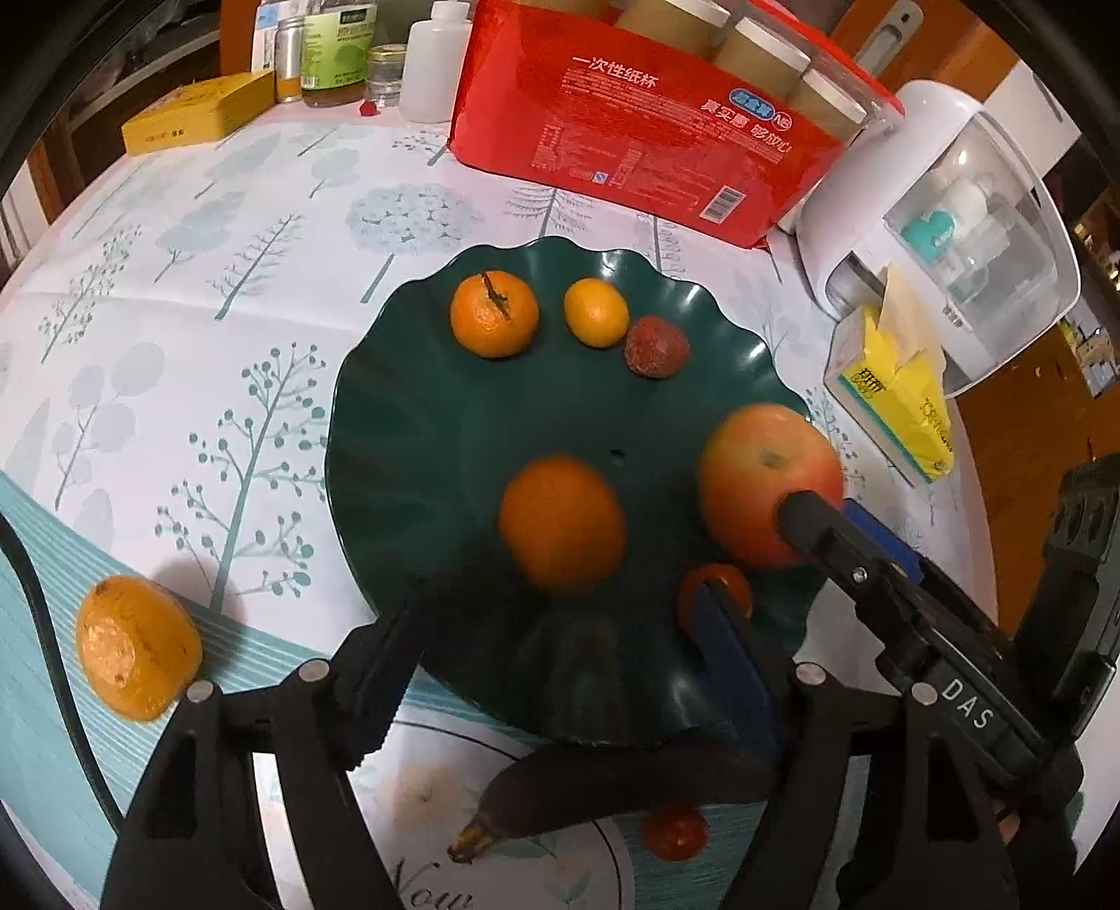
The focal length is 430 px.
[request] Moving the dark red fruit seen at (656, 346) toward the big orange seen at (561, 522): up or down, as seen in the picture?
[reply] down
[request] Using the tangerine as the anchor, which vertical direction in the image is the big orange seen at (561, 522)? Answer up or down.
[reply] down
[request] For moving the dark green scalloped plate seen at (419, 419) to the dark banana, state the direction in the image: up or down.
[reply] down
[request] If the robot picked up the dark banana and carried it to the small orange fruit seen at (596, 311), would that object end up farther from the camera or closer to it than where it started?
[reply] farther
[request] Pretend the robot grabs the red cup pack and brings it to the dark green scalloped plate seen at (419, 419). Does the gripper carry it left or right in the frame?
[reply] left
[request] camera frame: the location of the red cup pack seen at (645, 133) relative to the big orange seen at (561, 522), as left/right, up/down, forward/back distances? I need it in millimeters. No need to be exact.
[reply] right 58; up 246; forward 81
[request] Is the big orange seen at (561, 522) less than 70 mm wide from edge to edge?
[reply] yes
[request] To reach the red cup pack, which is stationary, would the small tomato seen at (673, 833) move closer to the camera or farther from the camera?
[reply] farther
